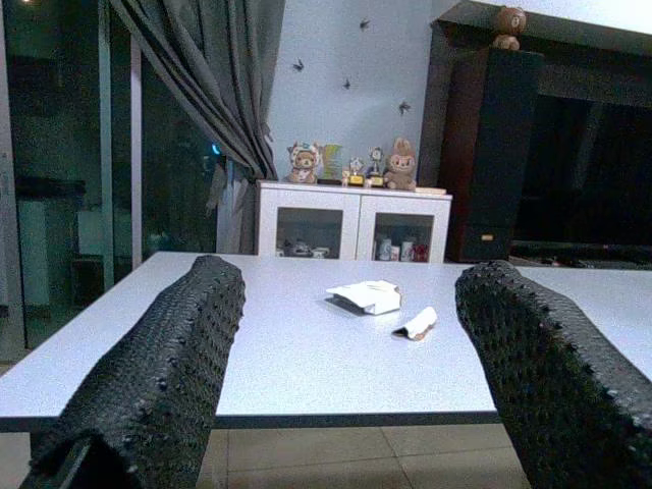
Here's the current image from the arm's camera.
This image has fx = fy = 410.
Guess how far the white cabinet near (351, 220) is from the lens. Give it in meters. Digits only.
=> 1.47
I need the actual distance from the surface at (561, 324) to the white cabinet near (351, 220), not the on-screen one. Give it in meters. Digits only.
=> 1.40
If I'm looking through this camera, how far away is the surface at (561, 324)? Give it in meters. Digits only.
=> 0.07
How far off is the surface at (245, 110) from whoever took this picture? Give it in meters. Digits only.
=> 1.57
Please tell me whether the surface at (134, 25) or the surface at (566, 445) is farther from the camera.
=> surface at (134, 25)
Where along the depth axis is the surface at (149, 31), counting from the camera? Give it in meters. Digits only.
=> 1.45
